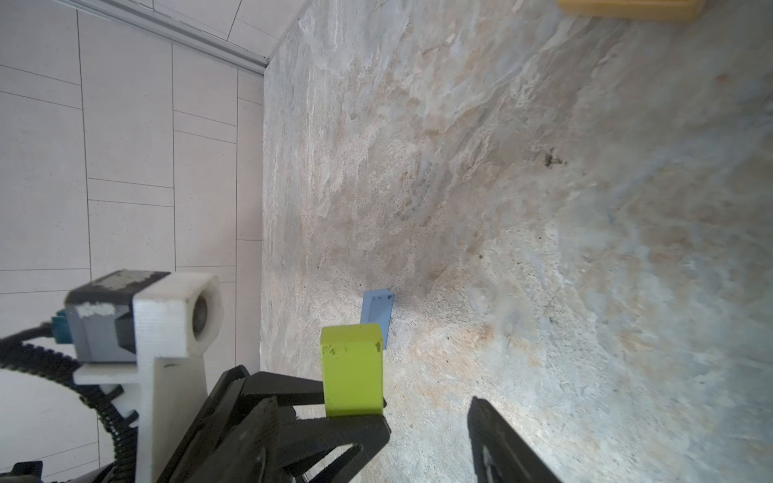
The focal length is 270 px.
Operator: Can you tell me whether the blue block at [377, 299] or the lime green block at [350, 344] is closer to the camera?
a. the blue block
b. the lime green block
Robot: b
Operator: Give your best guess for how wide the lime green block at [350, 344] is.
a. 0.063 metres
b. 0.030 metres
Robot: b
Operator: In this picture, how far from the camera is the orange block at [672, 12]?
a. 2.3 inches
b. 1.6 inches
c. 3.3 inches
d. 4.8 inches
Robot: d
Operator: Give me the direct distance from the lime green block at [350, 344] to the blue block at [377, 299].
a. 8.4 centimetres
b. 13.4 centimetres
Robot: b
